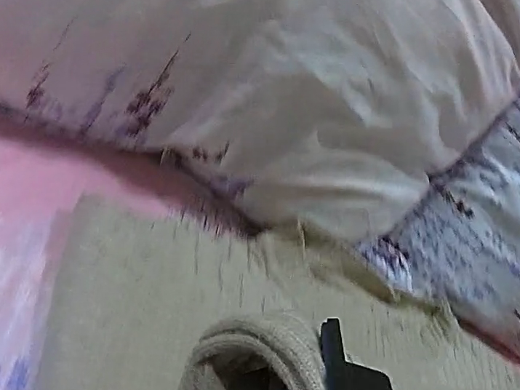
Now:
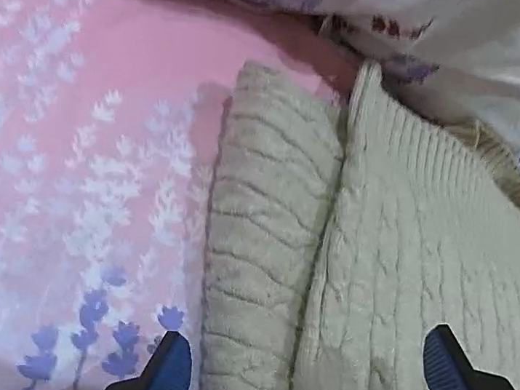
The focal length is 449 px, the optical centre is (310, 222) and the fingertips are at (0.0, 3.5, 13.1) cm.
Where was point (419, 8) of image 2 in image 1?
[214, 137]
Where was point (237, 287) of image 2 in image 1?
[68, 350]
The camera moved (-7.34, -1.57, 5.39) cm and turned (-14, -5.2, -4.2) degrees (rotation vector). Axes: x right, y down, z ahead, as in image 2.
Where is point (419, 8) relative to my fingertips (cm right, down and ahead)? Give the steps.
Match in image 1: (214, 137)
Lens distortion: too large to triangulate
Estimated depth ~ 17.8 cm
Right of the camera ~ 4.8 cm
Down from the camera ~ -9.4 cm
From the fingertips = (right, down, depth) - fingertips = (4.8, -9.4, 17.8) - (0.0, 3.5, 13.1) = (4.8, -12.9, 4.7) cm
Between the fingers? no
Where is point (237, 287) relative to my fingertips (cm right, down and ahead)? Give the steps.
Match in image 1: (68, 350)
Lens distortion: too large to triangulate
Estimated depth ~ 13.2 cm
Right of the camera = (x - centre x) * depth / focal length = (237 - 310) * 13.2 / 449 = -2.1 cm
Down from the camera = (y - centre y) * depth / focal length = (287 - 222) * 13.2 / 449 = 1.9 cm
From the fingertips = (right, down, depth) - fingertips = (-2.1, 1.9, 13.2) - (0.0, 3.5, 13.1) = (-2.1, -1.6, 0.1) cm
Between the fingers? maybe
